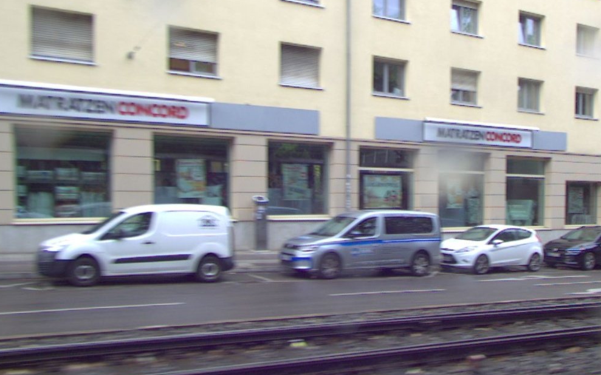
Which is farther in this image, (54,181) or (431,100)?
(54,181)

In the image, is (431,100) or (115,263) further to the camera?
(431,100)

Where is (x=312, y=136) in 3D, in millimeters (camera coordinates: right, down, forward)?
(458, -1736, 21420)

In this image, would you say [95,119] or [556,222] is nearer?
[95,119]

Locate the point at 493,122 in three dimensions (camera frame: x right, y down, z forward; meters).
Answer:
(8.17, -2.64, 24.98)

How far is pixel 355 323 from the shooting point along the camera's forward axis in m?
7.66

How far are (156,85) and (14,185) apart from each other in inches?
192

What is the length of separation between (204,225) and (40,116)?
21.1ft

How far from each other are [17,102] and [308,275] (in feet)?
29.9

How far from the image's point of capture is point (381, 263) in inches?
635

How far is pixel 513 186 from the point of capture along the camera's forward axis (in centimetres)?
6426

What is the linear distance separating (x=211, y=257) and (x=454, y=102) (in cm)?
1385

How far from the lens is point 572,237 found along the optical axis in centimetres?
2038

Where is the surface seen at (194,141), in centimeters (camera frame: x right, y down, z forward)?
(-734, -303, 4267)

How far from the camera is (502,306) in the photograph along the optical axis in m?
8.80

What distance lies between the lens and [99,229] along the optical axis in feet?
43.2

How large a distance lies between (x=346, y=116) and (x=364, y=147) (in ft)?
4.17

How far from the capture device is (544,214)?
2665cm

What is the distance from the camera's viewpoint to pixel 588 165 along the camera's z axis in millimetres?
27863

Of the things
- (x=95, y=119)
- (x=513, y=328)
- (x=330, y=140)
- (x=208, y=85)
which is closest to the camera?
(x=513, y=328)

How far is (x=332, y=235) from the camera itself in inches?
619

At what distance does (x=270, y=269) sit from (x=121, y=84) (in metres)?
7.03

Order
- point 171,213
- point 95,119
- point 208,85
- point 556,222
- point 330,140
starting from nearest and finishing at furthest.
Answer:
point 171,213, point 95,119, point 208,85, point 330,140, point 556,222
